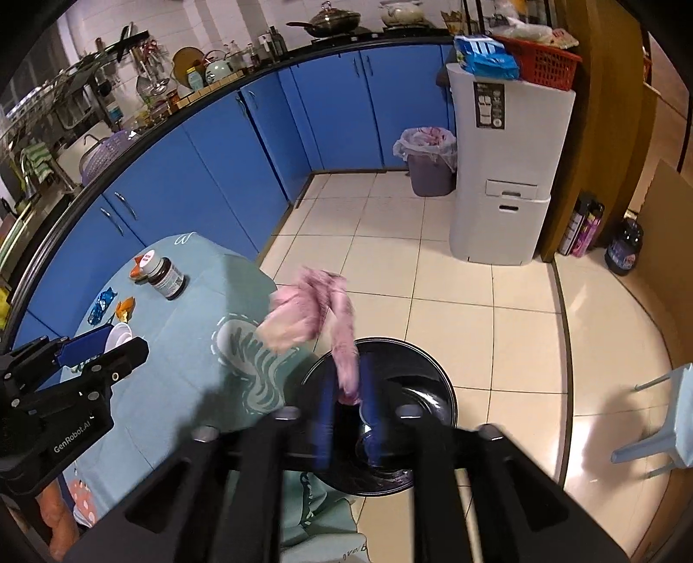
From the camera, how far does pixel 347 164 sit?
1.457 m

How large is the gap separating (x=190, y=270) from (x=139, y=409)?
210mm

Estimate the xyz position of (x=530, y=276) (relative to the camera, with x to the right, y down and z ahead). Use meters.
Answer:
(0.718, -0.069, 0.854)

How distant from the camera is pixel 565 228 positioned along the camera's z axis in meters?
0.725

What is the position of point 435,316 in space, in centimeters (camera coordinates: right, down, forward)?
(30.6, 7.5, 87.0)

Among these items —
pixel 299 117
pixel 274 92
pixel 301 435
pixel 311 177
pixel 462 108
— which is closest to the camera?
pixel 301 435

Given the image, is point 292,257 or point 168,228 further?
point 292,257

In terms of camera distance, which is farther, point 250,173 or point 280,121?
point 280,121

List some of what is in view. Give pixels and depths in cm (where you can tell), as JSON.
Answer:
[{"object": "pink crumpled wrapper", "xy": [312, 312], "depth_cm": 11.8}, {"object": "bin", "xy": [429, 389]}, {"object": "pale chair", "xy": [663, 433]}]

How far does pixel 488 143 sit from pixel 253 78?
1.048 m

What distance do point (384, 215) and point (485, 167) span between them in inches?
24.78

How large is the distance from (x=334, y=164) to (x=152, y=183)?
111.6 cm

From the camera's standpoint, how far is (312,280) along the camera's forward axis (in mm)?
121

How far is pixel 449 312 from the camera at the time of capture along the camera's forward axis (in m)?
0.864

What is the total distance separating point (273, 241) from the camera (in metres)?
1.289

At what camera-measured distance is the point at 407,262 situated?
1.028 m

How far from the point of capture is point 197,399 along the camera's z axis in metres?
0.220

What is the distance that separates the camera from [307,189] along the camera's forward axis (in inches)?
59.49
